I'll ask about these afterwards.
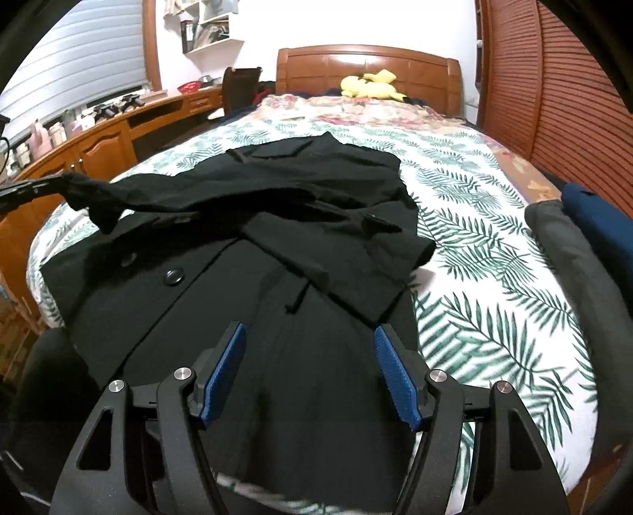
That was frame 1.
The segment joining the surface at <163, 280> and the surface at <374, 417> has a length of 22.1 centimetres.
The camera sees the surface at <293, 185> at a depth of 27.2 centimetres.
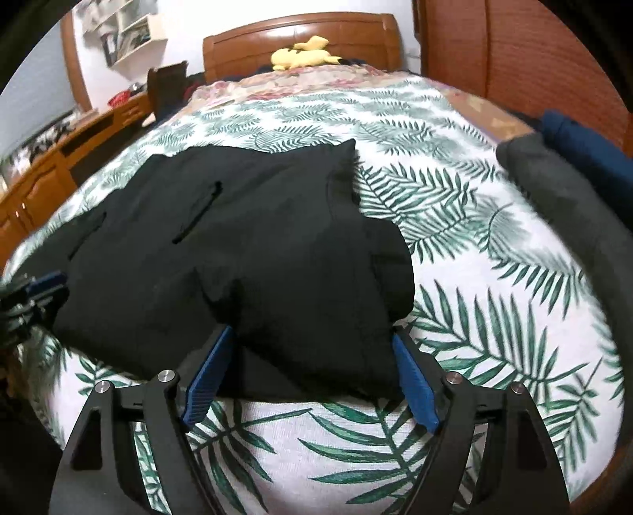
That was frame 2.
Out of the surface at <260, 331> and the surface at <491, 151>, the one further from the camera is the surface at <491, 151>.
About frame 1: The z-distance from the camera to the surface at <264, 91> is 149.8 centimetres.
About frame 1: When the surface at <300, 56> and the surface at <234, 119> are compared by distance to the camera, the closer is the surface at <234, 119>.
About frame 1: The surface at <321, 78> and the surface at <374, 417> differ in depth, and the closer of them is the surface at <374, 417>.
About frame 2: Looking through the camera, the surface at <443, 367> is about 10.3 centimetres away.
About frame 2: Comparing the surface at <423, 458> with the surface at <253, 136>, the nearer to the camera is the surface at <423, 458>.
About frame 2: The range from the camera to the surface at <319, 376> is 9.5 centimetres.
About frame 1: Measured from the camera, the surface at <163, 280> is 21.5 centimetres away.
